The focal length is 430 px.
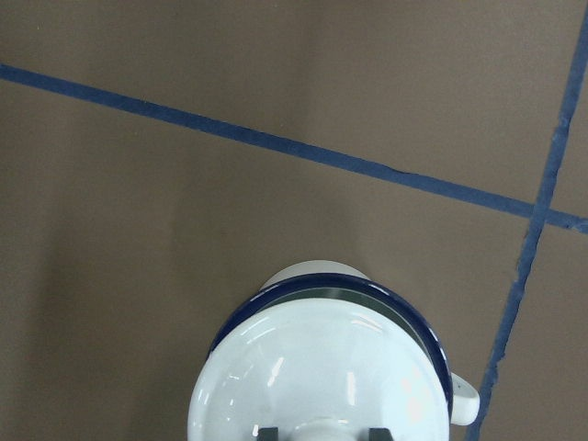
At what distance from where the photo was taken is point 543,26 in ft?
0.895

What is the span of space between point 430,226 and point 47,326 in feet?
0.878

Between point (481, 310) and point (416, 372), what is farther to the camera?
point (481, 310)

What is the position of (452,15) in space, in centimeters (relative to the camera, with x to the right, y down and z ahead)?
(10.2, -13.4, 27.4)

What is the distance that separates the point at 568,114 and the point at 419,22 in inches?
4.45

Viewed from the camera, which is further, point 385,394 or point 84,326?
point 84,326

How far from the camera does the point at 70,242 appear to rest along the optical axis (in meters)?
0.289

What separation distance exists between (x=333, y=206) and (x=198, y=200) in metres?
0.090

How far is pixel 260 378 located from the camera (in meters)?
0.158

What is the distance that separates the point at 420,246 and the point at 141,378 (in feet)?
0.684

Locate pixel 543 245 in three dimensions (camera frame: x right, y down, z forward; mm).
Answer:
(163, 15, 279)

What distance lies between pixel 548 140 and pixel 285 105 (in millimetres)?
172

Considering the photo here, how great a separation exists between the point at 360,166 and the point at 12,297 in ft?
0.828

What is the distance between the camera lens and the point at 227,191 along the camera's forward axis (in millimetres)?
284

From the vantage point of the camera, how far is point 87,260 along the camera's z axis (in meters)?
0.289

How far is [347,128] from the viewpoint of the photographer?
280 millimetres

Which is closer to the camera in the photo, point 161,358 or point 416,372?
point 416,372

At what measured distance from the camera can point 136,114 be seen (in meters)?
0.283

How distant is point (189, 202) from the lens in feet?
0.934

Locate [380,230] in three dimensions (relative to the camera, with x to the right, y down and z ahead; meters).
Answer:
(0.057, 0.005, 0.282)

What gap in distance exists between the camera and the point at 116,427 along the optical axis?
0.293 meters
